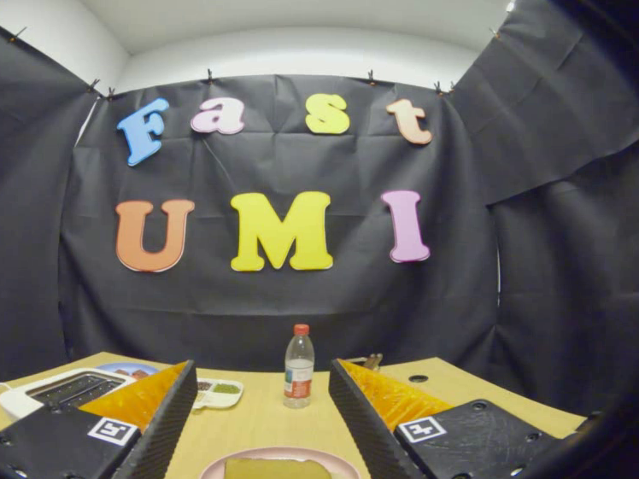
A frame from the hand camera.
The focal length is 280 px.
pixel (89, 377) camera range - 40.8 cm.
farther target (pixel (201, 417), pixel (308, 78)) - Pixel (308, 78).
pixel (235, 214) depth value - 96.3 cm.
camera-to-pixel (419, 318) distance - 98.9 cm.
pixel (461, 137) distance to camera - 111.6 cm.
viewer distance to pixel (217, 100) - 103.6 cm.
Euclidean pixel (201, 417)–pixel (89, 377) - 32.4 cm.
